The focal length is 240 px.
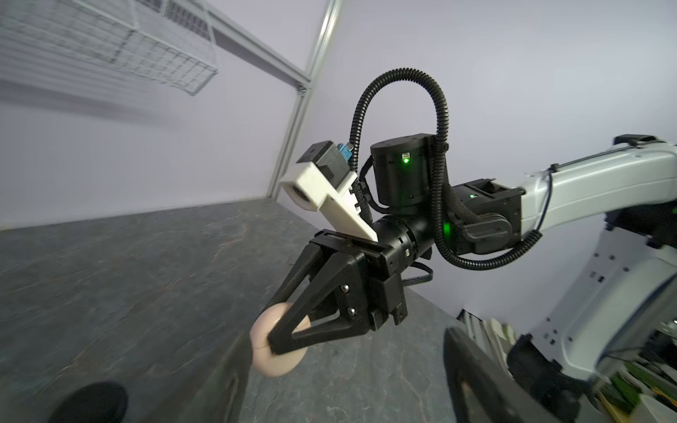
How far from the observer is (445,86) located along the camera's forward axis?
653mm

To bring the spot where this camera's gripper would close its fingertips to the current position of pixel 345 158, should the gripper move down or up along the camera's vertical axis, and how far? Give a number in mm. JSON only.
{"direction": "up", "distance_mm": 90}

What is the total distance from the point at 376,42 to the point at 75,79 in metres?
0.67

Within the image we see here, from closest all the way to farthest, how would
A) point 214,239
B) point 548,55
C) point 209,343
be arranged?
point 209,343 < point 214,239 < point 548,55

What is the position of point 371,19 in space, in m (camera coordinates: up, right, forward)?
(0.520, 0.085, 0.702)

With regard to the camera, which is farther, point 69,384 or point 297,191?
point 69,384

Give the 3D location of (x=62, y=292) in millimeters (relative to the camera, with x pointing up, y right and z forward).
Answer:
(-97, -348, 295)

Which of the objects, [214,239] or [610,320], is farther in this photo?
[214,239]

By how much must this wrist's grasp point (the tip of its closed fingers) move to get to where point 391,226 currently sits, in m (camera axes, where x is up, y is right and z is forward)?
(0.034, 0.049, 0.145)

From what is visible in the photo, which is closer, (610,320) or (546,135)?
(610,320)

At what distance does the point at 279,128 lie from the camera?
2.590 feet

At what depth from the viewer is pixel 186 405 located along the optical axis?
6.1 cm

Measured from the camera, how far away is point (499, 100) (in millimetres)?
611

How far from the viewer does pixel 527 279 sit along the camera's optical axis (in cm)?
64.0

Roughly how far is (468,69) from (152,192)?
815 mm

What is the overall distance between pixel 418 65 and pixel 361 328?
27.43 inches

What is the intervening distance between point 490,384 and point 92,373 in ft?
1.18

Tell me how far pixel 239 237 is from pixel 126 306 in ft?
0.83

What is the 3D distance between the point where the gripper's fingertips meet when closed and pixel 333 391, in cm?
29.6

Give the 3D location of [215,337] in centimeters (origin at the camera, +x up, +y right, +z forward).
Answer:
(-16.4, -17.4, 32.4)

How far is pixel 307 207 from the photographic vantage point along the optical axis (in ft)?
0.63

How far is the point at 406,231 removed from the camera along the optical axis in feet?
0.78

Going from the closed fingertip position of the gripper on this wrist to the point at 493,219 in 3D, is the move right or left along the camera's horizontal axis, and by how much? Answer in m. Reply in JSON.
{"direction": "right", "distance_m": 0.149}

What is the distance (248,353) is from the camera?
0.09m

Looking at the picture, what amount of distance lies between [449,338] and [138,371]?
1.082 ft

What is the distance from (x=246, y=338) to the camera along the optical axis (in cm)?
9.1

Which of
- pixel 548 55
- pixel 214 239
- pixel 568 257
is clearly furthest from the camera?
pixel 568 257
